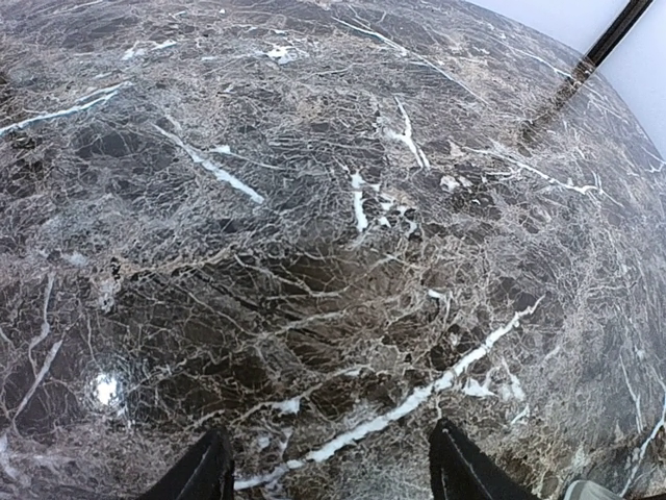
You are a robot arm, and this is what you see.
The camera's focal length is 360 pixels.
Quick one: depth of pixel (135, 178)?
17.0 cm
Which of these two is further from the camera: pixel (588, 241), pixel (357, 267)?
pixel (588, 241)
Quick one: depth of pixel (358, 29)?
29.2 cm
What is the distance between the camera and pixel (581, 343)?
19.5 cm
